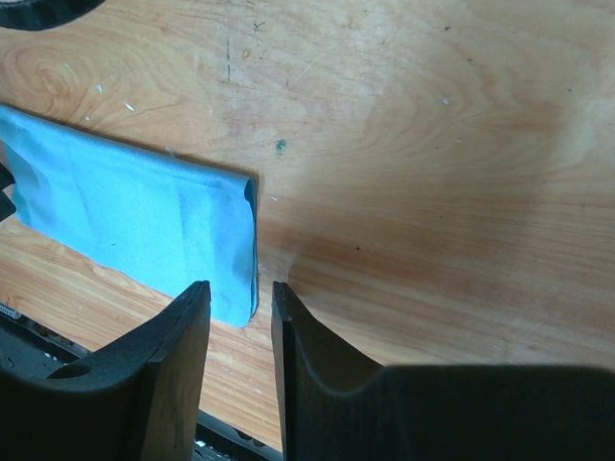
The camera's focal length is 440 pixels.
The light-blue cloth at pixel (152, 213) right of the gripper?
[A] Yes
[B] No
B

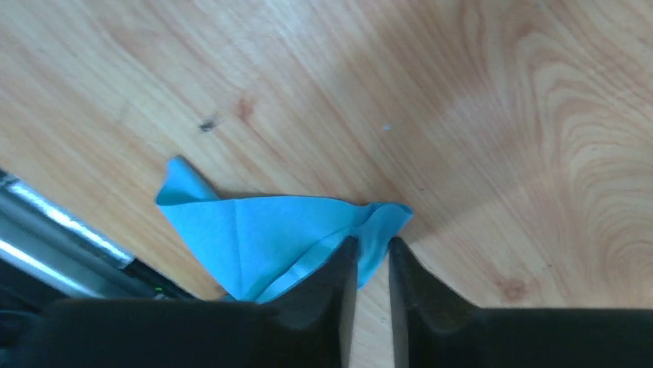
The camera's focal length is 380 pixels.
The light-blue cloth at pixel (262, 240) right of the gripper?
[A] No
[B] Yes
A

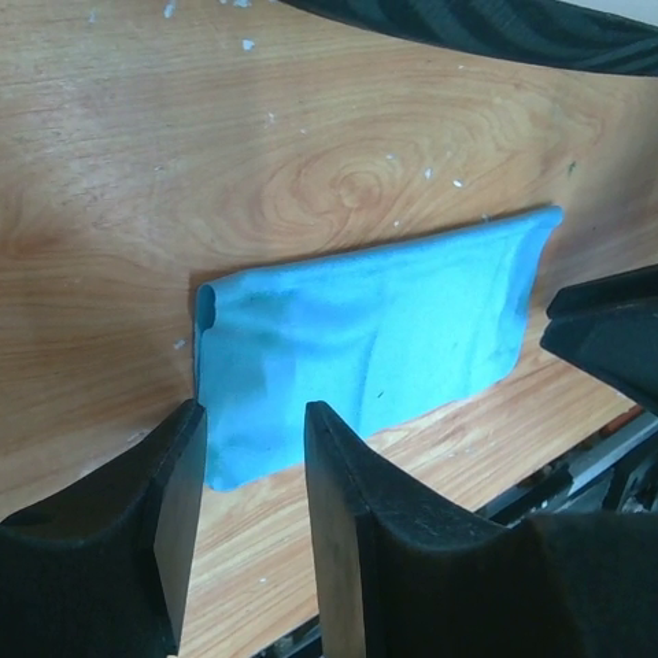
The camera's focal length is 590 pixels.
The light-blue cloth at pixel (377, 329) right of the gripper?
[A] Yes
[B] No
A

